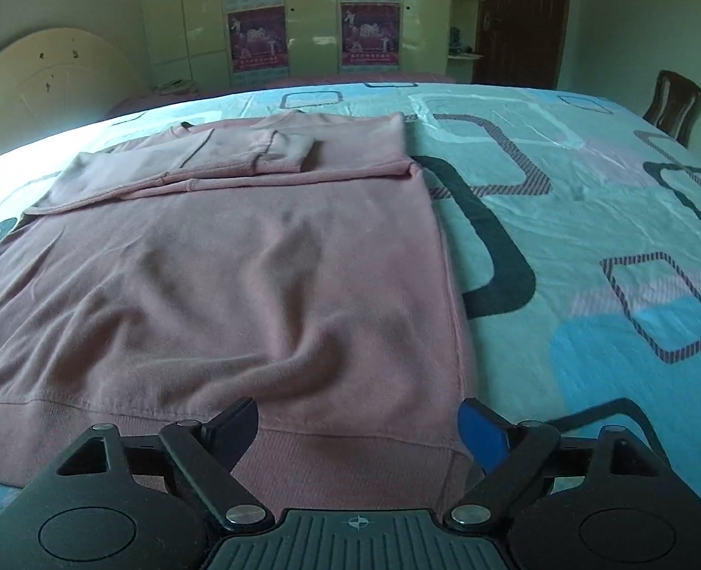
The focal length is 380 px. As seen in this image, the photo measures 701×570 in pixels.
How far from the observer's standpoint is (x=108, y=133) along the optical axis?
617 millimetres

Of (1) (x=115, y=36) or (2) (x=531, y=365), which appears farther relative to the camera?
(1) (x=115, y=36)

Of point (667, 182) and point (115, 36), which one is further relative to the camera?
point (115, 36)

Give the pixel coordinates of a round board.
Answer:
(46, 85)

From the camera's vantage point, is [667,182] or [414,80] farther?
[414,80]

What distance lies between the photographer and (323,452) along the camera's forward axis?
0.161 m

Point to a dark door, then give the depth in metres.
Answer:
(522, 12), 2.398 metres

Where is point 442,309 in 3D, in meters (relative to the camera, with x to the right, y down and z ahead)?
(0.055, 0.015, 0.226)

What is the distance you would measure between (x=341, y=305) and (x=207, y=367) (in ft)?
0.286

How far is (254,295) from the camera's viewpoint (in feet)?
0.787

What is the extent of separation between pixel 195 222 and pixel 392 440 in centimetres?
25.5

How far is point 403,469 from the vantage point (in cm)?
15.2

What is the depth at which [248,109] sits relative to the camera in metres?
0.600

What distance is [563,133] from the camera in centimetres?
50.4

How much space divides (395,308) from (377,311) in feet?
0.037

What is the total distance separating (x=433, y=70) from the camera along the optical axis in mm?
2415

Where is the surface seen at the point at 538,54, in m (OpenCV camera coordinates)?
(1.629, -2.068, 2.652)

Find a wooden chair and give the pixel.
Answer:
(675,101)

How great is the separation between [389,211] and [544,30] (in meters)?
3.503

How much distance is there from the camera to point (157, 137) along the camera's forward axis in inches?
20.56
